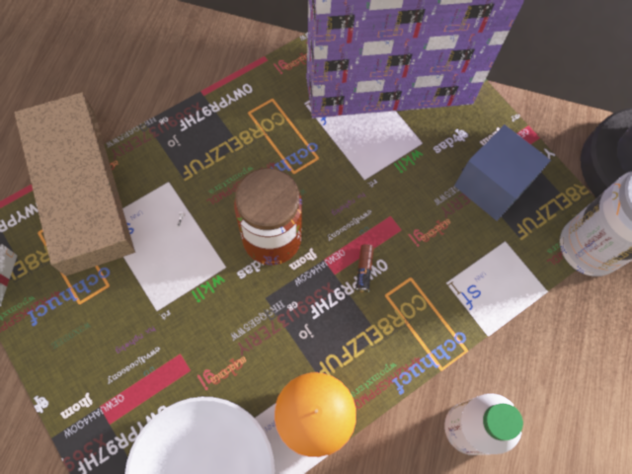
Of the jar at (x=269, y=215) and the box at (x=73, y=185), the one farther from the camera is the box.
From the lens, the cube at (x=501, y=172) is about 63.0 cm away.
distance from pixel (x=79, y=335) to the box at (x=73, y=185) is roughly 15.7 cm
Pixel (x=177, y=470) appears at a camera distance of 57.4 cm.
The battery at (x=364, y=268) is at a depth of 63.9 cm.
The picture puts pixel (x=346, y=77) at a depth of 64.6 cm.
